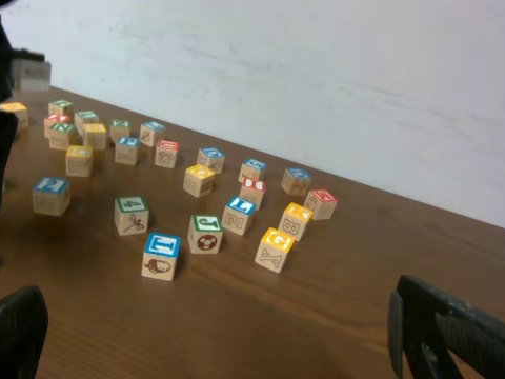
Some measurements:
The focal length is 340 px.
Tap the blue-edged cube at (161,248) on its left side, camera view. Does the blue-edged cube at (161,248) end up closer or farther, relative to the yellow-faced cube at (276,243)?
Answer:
closer
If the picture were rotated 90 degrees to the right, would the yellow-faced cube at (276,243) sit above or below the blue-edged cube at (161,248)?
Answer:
below
